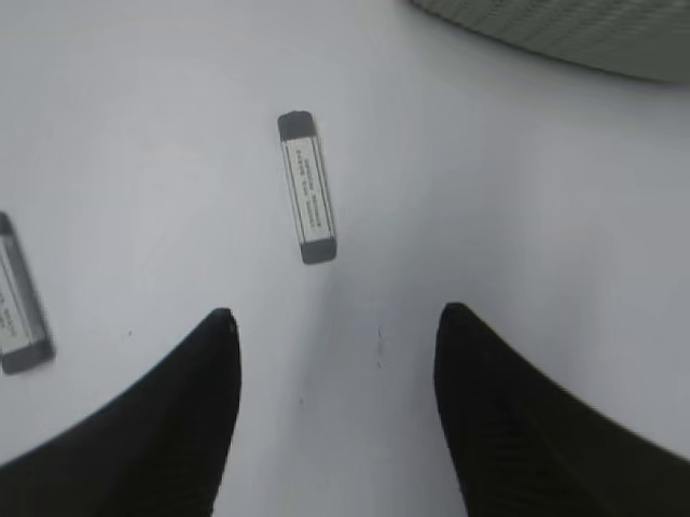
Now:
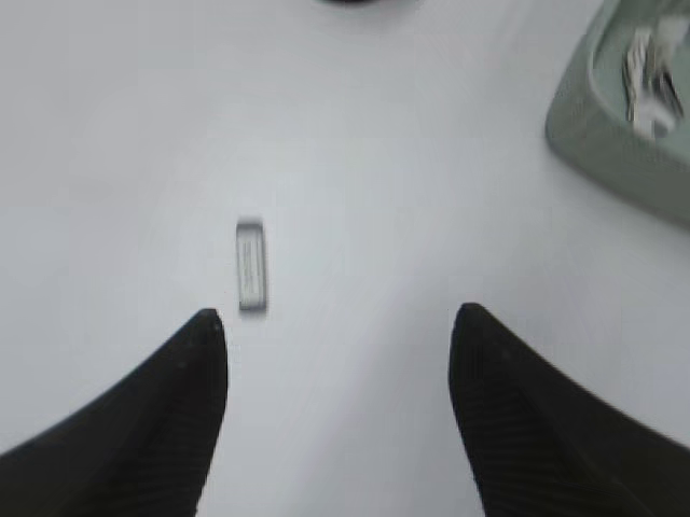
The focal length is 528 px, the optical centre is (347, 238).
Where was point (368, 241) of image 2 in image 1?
[164, 228]
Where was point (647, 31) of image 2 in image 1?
out of view
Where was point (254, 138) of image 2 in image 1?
out of view
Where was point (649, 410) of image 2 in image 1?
[607, 353]
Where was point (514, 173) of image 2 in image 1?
[359, 70]
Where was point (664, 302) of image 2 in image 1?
[601, 203]
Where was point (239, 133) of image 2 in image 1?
out of view
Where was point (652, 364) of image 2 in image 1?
[600, 291]
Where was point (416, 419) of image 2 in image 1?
[303, 457]
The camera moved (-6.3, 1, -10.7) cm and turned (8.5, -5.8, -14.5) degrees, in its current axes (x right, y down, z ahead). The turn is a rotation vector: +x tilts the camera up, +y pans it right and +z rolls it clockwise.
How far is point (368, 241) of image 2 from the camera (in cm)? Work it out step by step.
Same point in image 1: (164, 228)
Lens distortion: small
Corrected for the turn = (164, 228) rotated by (-8.5, 5.8, 14.5) degrees = (220, 267)
Parallax in x = 220 − 368 = -148 px
Pixels from centre = 220 − 347 = -127 px
Depth = (focal length × move right − pixels from centre × move ahead) / parallax = (528 × (-6.3) − (-127) × (-10.7)) / (-148) = (-3326.4 − 1358.9) / (-148) = -4685.3 / (-148) = 31.7 cm
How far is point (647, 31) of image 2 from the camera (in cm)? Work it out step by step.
Same point in image 1: out of view, so can't triangulate
Estimated depth ≈ 33.6 cm
